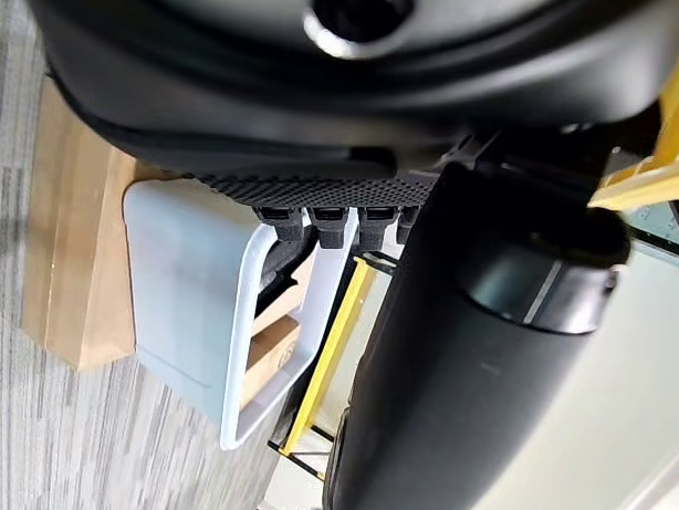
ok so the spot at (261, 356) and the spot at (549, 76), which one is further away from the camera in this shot the spot at (261, 356)
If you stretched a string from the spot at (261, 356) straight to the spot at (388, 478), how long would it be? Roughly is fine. 0.68 metres
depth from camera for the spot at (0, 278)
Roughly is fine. 0.61 metres
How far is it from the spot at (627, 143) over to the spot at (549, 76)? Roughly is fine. 0.02 metres
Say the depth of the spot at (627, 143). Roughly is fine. 0.05 metres
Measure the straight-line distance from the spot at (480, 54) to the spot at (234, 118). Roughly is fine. 0.04 metres
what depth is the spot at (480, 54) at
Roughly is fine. 0.04 metres
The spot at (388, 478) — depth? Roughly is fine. 0.08 metres
